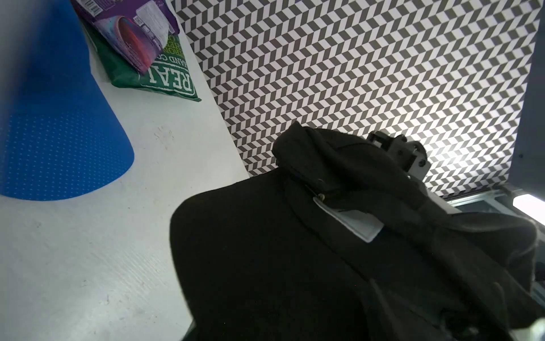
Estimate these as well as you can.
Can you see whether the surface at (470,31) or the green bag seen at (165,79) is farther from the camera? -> The surface at (470,31)
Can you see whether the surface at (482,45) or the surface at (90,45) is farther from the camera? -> The surface at (482,45)
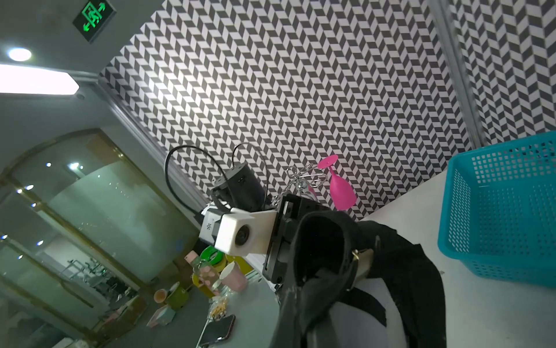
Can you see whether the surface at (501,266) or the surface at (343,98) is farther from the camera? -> The surface at (343,98)
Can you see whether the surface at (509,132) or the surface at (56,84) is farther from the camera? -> The surface at (509,132)
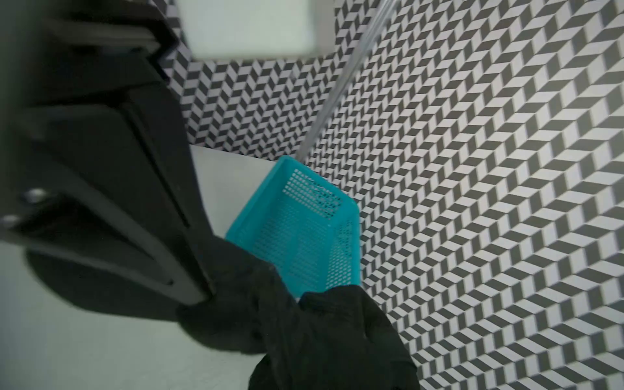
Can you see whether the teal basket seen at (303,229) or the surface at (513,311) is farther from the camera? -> The teal basket seen at (303,229)
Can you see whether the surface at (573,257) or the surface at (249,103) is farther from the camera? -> The surface at (249,103)
